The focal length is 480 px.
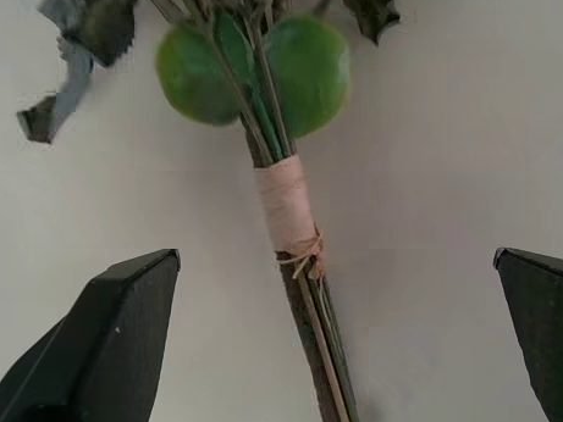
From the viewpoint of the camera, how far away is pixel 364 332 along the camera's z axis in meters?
0.14

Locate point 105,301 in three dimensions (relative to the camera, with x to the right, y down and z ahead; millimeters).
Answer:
(-27, 14, 73)

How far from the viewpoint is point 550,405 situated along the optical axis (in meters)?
0.08

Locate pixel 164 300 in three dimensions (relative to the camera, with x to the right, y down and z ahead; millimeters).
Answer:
(-23, 18, 95)

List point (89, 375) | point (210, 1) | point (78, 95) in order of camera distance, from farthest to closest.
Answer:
point (78, 95) > point (210, 1) > point (89, 375)

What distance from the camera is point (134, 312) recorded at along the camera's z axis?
7.6 centimetres

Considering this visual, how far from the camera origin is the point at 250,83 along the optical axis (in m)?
0.12

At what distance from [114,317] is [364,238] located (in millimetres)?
81

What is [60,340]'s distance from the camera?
0.215ft

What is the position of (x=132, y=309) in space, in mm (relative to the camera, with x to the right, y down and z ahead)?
(-24, 16, 76)

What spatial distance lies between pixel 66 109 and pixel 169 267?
7.8 centimetres

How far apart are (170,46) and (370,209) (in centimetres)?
6.7

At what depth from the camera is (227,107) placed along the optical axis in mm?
120

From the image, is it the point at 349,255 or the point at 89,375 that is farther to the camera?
the point at 349,255

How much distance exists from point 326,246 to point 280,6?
0.208 feet

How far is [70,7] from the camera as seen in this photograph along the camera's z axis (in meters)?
0.14

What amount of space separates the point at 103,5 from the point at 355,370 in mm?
123

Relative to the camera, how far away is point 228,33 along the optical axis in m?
0.11

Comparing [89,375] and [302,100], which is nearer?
[89,375]

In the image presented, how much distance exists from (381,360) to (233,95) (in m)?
0.08

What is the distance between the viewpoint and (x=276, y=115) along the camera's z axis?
0.12m

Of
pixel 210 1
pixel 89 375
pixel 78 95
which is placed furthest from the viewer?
pixel 78 95
